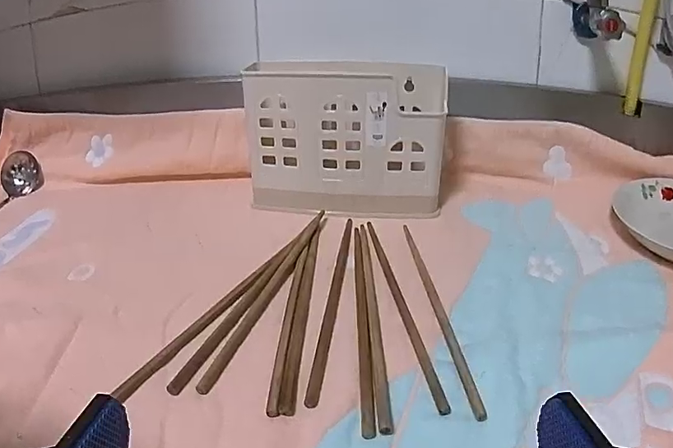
> Find the beige slotted utensil holder. Give the pixel, then the depth in centimetres.
x=345, y=138, 46.0 cm
